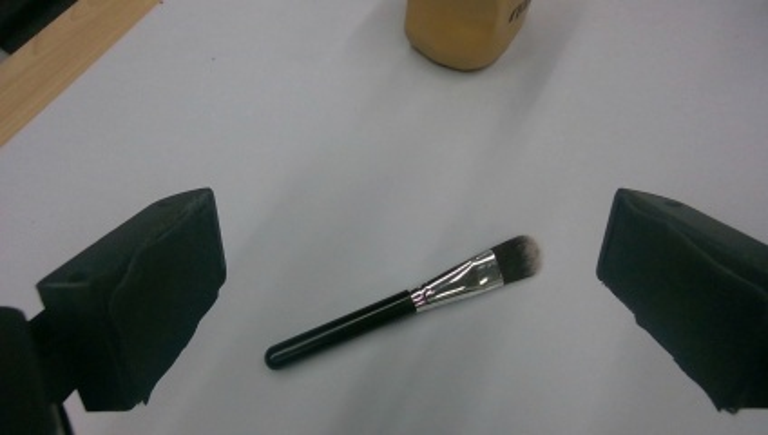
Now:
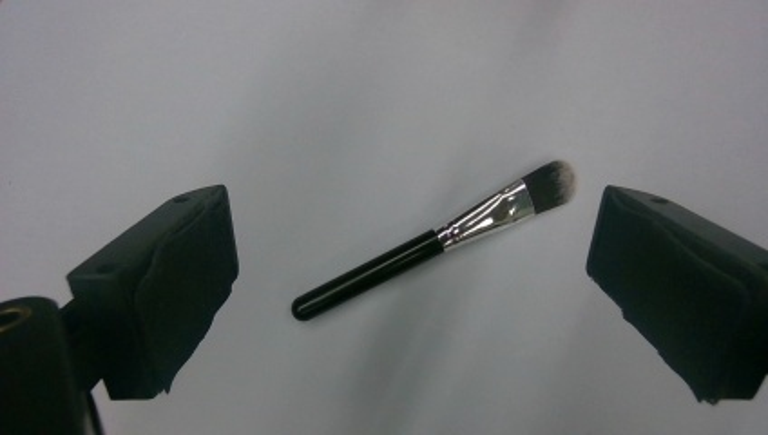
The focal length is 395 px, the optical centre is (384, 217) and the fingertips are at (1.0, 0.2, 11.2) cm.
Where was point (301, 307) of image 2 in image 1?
[273, 355]
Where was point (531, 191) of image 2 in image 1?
[500, 261]
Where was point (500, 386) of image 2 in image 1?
out of view
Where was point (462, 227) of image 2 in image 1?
[435, 289]
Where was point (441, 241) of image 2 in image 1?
[413, 301]
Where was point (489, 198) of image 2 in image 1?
[461, 264]
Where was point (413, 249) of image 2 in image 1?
[386, 306]
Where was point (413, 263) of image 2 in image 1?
[386, 320]
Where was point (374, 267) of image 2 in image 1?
[347, 321]
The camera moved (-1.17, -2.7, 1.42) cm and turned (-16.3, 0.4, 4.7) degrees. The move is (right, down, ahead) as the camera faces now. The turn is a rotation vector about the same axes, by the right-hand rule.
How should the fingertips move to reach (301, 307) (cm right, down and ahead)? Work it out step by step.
In image 1: (273, 355)
Lens distortion: small
Corrected for the turn = (273, 355) rotated by (16.3, -0.4, -4.7) degrees = (283, 246)
Shift in y = 246 − 307 = -61 px
Pixels from centre = 246 − 217 = 29 px
Depth = (focal length × move down − pixels from centre × move ahead) ÷ shift = (395 × (-2.7) − 29 × 1.42) ÷ (-61) = (-1066.5 − 41.18) ÷ (-61) = -1107.68 ÷ (-61) = 18.2 cm
Right of the camera = (x − centre x) × depth ÷ focal length = (301 − 384) × 18.2 ÷ 395 = -3.8 cm
Down from the camera = (y − centre y) × depth ÷ focal length = (307 − 217) × 18.2 ÷ 395 = 4.1 cm
From the fingertips = (right, down, depth) − fingertips = (-3.8, 4.1, 18.2) − (1.0, 0.2, 11.2) = (-4.8, 3.9, 7.0) cm
Between the fingers? no
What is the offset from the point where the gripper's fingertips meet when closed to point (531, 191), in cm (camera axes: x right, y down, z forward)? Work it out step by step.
In image 1: (500, 261)
Lens distortion: small
Corrected for the turn = (500, 261) rotated by (16.3, -0.4, -4.7) degrees = (497, 138)
Shift in y = 138 − 191 = -53 px
Pixels from centre = 138 − 217 = -79 px
Depth = (focal length × move down − pixels from centre × move ahead) ÷ shift = (395 × (-2.7) − (-79) × 1.42) ÷ (-53) = (-1066.5 − (-112.18)) ÷ (-53) = -954.32 ÷ (-53) = 18.0 cm
Right of the camera = (x − centre x) × depth ÷ focal length = (531 − 384) × 18.0 ÷ 395 = 6.7 cm
Down from the camera = (y − centre y) × depth ÷ focal length = (191 − 217) × 18.0 ÷ 395 = -1.2 cm
From the fingertips = (right, down, depth) − fingertips = (6.7, -1.2, 18.0) − (1.0, 0.2, 11.2) = (5.7, -1.4, 6.8) cm
Between the fingers? no
